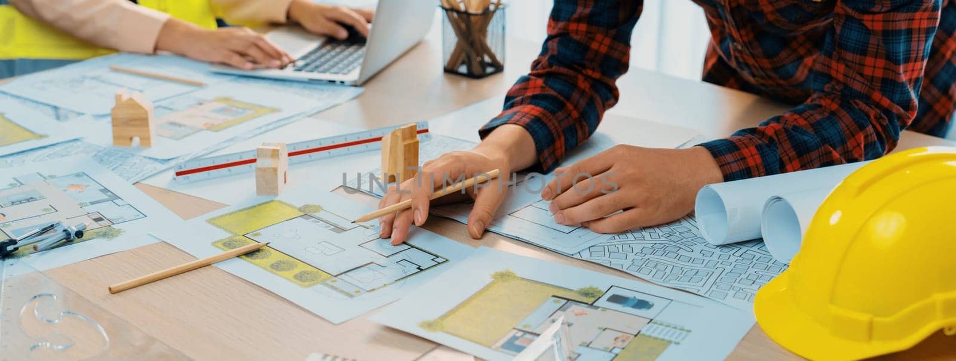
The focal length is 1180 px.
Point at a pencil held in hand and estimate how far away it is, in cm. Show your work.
Position in the image: (434, 196)
Opposite edges: (354, 222), (499, 173)
Span in the image = sqrt((499 - 354)^2 + (222 - 173)^2) = 153 px
Actual span: about 16.4 cm
Distance = focal length * actual span / span in the image = 1180 * 16.4 / 153 = 126.5 cm
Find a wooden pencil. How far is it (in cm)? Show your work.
Position in the image: (184, 267)
Opposite edges: (110, 290), (267, 243)
Span in the image = sqrt((267 - 110)^2 + (290 - 243)^2) = 164 px
Actual span: about 15.9 cm
Distance = focal length * actual span / span in the image = 1180 * 15.9 / 164 = 114.4 cm
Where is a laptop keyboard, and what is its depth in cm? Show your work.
Position in the image: (332, 58)
Opposite edges: (296, 64), (364, 52)
Span in the image = sqrt((364 - 296)^2 + (64 - 52)^2) = 69 px
Actual span: about 11.1 cm
Distance = focal length * actual span / span in the image = 1180 * 11.1 / 69 = 189.8 cm
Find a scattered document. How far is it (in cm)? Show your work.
Position in the image: (316, 253)
Opposite edges: (159, 230), (463, 259)
Span in the image = sqrt((463 - 159)^2 + (259 - 230)^2) = 305 px
Actual span: about 31.1 cm
Distance = focal length * actual span / span in the image = 1180 * 31.1 / 305 = 120.3 cm
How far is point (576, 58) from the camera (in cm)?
154.0
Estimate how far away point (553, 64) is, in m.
1.542
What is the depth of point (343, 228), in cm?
124.7
